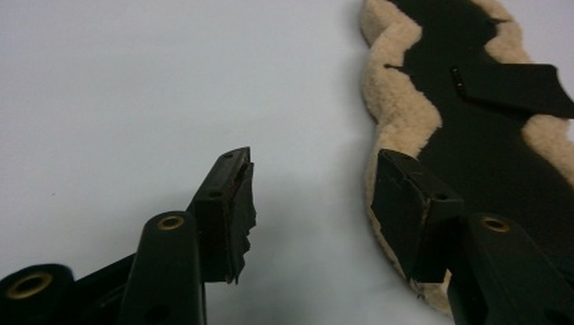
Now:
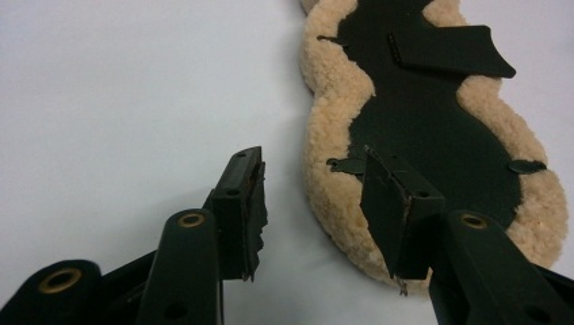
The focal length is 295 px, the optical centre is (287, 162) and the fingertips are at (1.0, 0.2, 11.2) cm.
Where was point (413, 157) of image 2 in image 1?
[480, 192]
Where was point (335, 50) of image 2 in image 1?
[402, 79]
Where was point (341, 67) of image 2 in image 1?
[409, 96]
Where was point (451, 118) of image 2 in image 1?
[517, 156]
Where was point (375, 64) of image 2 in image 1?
[440, 95]
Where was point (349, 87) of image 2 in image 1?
[417, 117]
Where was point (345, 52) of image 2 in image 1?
[412, 81]
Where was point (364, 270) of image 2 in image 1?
[428, 300]
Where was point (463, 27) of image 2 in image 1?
[528, 65]
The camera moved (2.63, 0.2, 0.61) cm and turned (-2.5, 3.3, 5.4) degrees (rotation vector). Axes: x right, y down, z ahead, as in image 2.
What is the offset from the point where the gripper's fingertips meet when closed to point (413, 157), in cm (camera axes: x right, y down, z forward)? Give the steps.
In image 1: (480, 192)
Lens distortion: small
With the camera's turn undone = (480, 192) rotated by (2.5, -3.3, -5.4) degrees = (458, 161)
Disparity in x = 458 - 413 = 45 px
Pixels from centre = 458 - 287 = 171 px
Depth = (focal length * move right - pixels from centre * move ahead) / disparity = (295 * 2.63 - 171 * 0.61) / 45 = (775.85 - 104.31) / 45 = 671.54 / 45 = 14.9 cm
Right of the camera = (x - centre x) * depth / focal length = (413 - 287) * 14.9 / 295 = 6.4 cm
Down from the camera = (y - centre y) * depth / focal length = (157 - 162) * 14.9 / 295 = -0.3 cm
Offset = (right, down, depth) - fingertips = (6.4, -0.3, 14.9) - (1.0, 0.2, 11.2) = (5.4, -0.5, 3.7) cm
Between the fingers? no
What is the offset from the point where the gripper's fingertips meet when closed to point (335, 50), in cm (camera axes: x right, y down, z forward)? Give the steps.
In image 1: (402, 79)
Lens distortion: small
With the camera's turn undone = (402, 79) rotated by (2.5, -3.3, -5.4) degrees = (376, 57)
Disparity in x = 376 - 335 = 41 px
Pixels from centre = 376 - 287 = 89 px
Depth = (focal length * move right - pixels from centre * move ahead) / disparity = (295 * 2.63 - 89 * 0.61) / 41 = (775.85 - 54.29) / 41 = 721.56 / 41 = 17.6 cm
Right of the camera = (x - centre x) * depth / focal length = (335 - 287) * 17.6 / 295 = 2.9 cm
Down from the camera = (y - centre y) * depth / focal length = (50 - 162) * 17.6 / 295 = -6.7 cm
Offset = (right, down, depth) - fingertips = (2.9, -6.7, 17.6) - (1.0, 0.2, 11.2) = (1.9, -6.9, 6.4) cm
Between the fingers? no
